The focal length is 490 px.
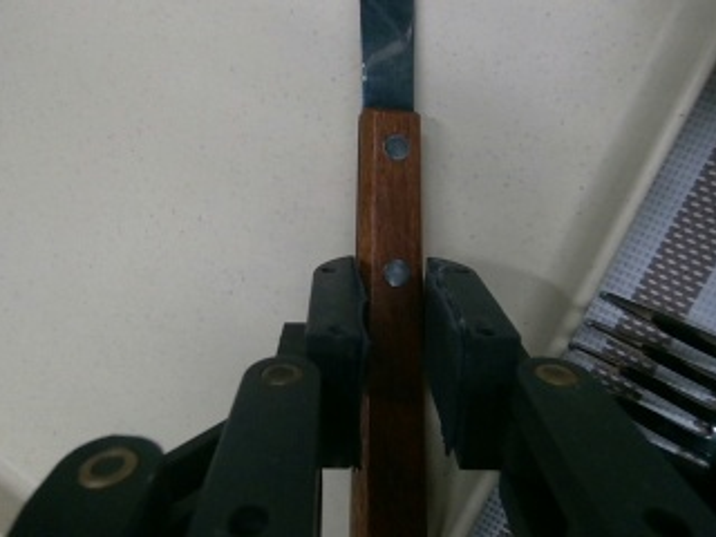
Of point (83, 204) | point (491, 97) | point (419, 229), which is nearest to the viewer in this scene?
point (419, 229)

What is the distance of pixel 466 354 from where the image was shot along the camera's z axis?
0.073 metres

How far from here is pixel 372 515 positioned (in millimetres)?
92

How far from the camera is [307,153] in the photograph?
0.123 m

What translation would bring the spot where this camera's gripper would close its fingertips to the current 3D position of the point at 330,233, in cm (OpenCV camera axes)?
(-1.4, -1.7, 1.0)

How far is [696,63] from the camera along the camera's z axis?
10.4 centimetres

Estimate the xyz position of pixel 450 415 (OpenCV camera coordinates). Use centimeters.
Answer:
(1.5, 2.4, 7.9)

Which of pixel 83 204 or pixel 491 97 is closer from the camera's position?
pixel 491 97

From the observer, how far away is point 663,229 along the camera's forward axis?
108mm

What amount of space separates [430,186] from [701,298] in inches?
2.52

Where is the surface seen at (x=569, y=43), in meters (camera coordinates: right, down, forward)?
(0.048, -0.051, 0.111)

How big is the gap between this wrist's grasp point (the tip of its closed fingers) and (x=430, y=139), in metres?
0.041

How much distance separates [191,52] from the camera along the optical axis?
12.8cm

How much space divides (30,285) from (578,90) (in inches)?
6.24

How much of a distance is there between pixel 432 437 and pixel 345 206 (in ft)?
0.189

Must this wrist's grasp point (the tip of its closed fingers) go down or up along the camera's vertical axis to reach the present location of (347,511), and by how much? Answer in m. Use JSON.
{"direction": "down", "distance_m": 0.048}

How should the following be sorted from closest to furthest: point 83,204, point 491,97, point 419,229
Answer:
point 419,229
point 491,97
point 83,204

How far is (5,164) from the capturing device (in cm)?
14.3

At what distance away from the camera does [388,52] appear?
11.8cm

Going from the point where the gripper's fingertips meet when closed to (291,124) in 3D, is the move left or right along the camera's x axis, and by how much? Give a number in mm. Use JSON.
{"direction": "left", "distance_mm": 23}

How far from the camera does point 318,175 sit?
0.122 meters

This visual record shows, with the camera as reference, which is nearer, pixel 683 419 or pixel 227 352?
pixel 683 419

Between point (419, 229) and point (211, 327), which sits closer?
point (419, 229)

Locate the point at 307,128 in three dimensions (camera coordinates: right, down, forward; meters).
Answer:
(-0.013, -0.035, 0.123)

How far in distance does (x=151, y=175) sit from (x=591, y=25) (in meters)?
0.116

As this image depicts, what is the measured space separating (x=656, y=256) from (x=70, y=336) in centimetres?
15.6

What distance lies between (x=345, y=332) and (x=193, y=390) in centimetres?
7.6
